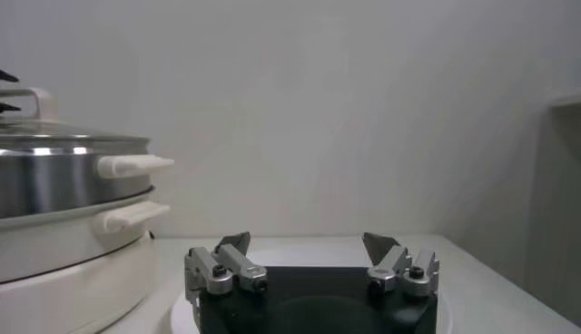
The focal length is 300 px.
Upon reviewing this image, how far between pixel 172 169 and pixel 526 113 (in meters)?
0.766

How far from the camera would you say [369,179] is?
64.1 centimetres

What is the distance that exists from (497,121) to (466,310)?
0.428 m

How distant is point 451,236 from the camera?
0.642 meters

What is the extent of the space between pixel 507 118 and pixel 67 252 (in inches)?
30.03

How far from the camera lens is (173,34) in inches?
25.22

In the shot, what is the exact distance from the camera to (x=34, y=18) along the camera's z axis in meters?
0.657

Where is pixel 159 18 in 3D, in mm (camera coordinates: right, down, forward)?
(-292, -324, 639)

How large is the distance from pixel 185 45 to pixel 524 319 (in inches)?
28.77

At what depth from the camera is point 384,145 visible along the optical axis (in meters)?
0.632

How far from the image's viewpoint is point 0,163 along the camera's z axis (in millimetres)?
253

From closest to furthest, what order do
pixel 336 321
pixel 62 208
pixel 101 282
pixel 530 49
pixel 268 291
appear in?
pixel 336 321
pixel 268 291
pixel 62 208
pixel 101 282
pixel 530 49

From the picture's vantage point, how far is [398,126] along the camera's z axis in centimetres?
62.6

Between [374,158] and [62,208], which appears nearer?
[62,208]

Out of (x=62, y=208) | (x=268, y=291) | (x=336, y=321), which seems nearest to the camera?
(x=336, y=321)

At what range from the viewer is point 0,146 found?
0.840 feet

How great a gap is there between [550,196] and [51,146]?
850mm

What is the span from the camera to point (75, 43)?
65.7cm

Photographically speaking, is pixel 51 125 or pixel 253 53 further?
pixel 253 53

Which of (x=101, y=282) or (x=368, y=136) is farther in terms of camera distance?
(x=368, y=136)

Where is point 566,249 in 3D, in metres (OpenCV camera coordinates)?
(0.584, 0.173, 0.632)

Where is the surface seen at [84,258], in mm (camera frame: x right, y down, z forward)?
(-216, 93, 304)

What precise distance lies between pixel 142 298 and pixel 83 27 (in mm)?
608
